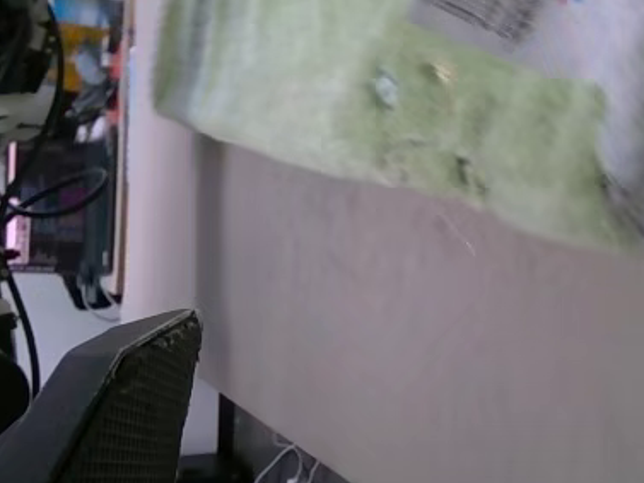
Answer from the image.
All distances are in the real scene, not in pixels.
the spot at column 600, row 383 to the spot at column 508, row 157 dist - 4.9 cm.
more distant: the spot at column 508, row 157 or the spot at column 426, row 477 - The spot at column 426, row 477.
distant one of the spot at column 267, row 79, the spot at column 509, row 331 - The spot at column 267, row 79.
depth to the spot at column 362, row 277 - 21.1 cm.
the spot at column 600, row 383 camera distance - 12.1 cm.
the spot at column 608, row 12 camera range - 11.1 cm.
